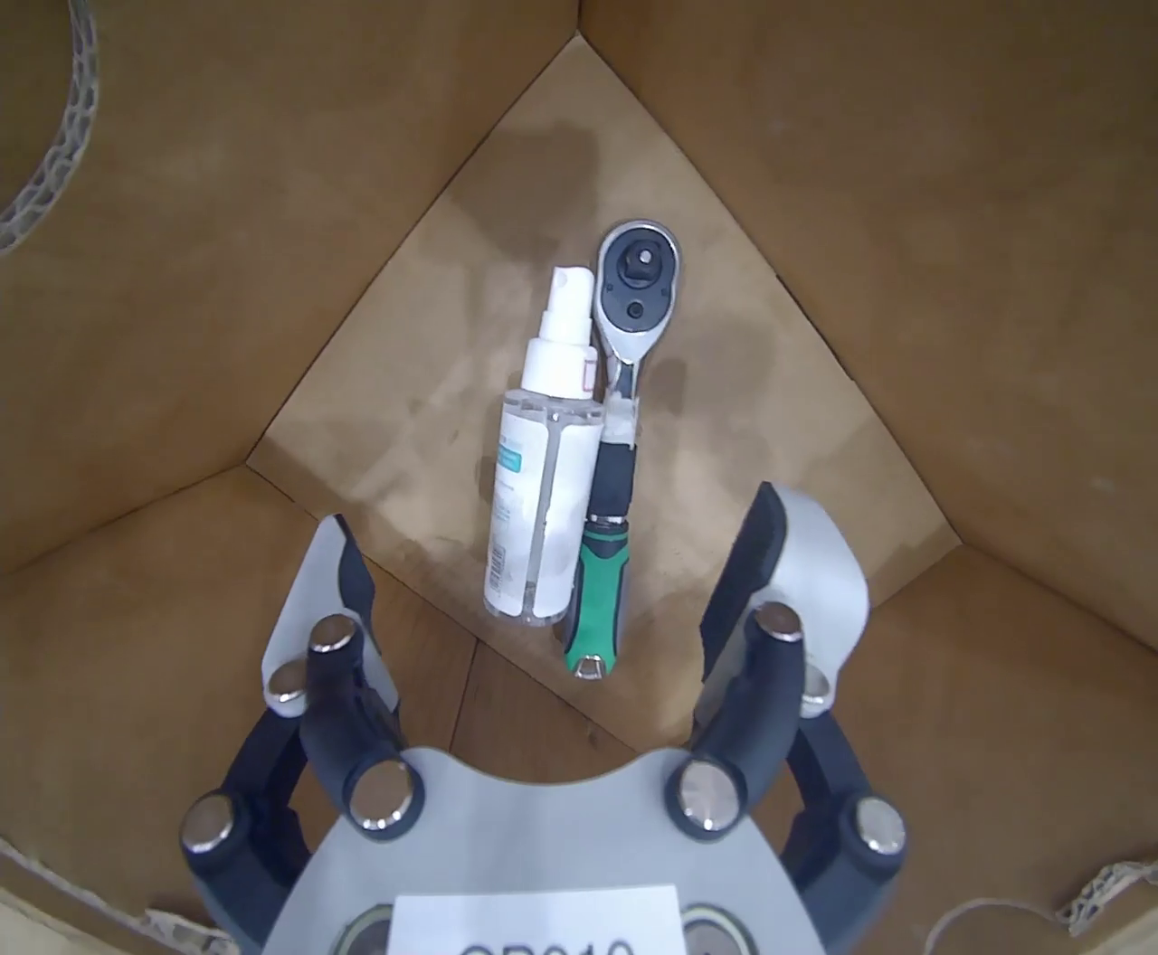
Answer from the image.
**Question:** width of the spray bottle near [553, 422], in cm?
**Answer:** roughly 3.7 centimetres

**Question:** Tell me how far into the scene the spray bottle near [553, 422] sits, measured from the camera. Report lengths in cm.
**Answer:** roughly 15.8 centimetres

